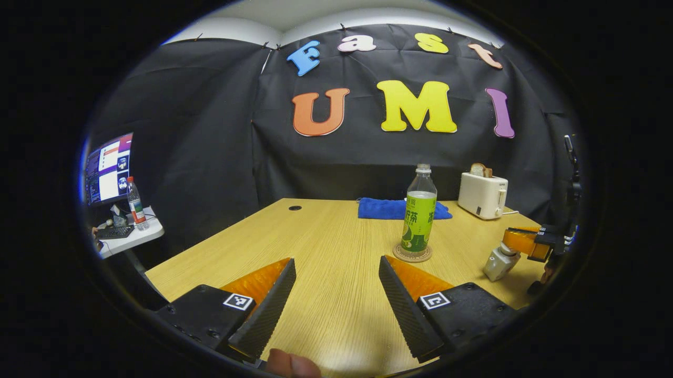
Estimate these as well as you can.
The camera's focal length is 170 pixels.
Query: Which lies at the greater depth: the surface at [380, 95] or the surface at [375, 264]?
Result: the surface at [380, 95]
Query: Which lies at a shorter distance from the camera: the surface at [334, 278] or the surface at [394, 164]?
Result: the surface at [334, 278]
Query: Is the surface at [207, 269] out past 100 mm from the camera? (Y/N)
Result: Y
